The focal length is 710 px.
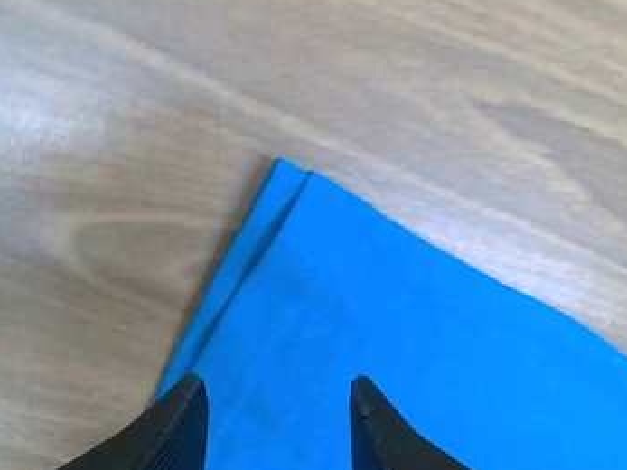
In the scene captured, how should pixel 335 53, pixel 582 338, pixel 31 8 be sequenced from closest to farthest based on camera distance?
pixel 31 8 → pixel 335 53 → pixel 582 338

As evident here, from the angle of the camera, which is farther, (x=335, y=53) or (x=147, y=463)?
(x=335, y=53)

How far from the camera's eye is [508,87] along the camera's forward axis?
227 mm

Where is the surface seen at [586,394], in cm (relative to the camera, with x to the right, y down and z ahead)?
(9.5, 5.6, 24.3)

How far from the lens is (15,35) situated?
0.189 m

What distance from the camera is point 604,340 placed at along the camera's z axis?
245 millimetres

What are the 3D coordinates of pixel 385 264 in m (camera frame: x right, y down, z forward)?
(0.022, 0.009, 0.220)

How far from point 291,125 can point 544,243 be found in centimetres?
9.3

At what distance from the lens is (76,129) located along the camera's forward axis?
0.639 feet

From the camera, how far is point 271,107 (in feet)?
0.683

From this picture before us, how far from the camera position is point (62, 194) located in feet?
0.640

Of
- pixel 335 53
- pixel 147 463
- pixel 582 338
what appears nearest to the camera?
pixel 147 463

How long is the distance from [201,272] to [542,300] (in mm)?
115

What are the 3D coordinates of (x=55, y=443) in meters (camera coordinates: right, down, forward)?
(-0.075, 0.061, 0.200)

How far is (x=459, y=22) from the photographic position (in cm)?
22.1

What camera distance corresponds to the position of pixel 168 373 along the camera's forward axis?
0.206 m

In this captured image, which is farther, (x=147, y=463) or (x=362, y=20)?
(x=362, y=20)

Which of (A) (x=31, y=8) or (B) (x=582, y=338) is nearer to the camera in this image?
(A) (x=31, y=8)

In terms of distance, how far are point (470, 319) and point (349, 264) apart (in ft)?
0.151

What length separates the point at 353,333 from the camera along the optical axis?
21.9cm

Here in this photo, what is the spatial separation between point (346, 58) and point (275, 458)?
0.403ft

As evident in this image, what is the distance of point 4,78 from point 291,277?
95 mm

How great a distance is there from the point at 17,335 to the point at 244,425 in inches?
2.81
